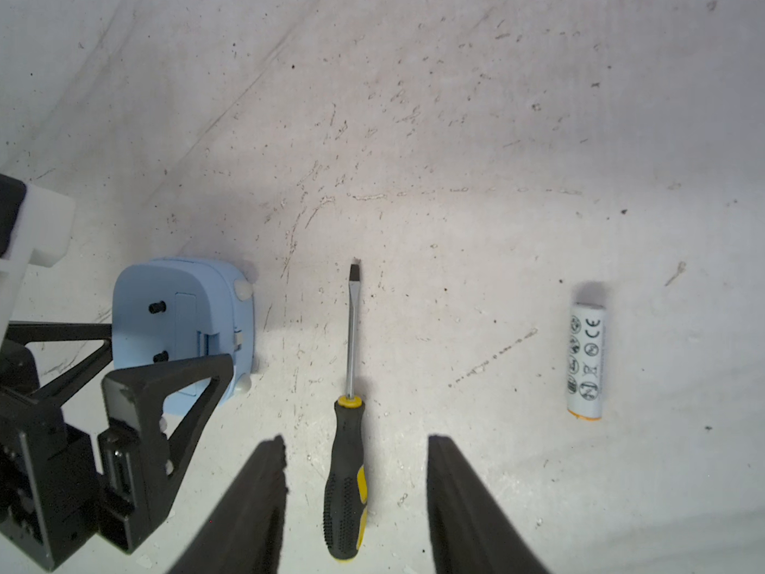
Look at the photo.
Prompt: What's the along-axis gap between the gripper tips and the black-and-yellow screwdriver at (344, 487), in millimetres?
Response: 65

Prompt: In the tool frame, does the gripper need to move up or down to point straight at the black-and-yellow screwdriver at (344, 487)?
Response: down

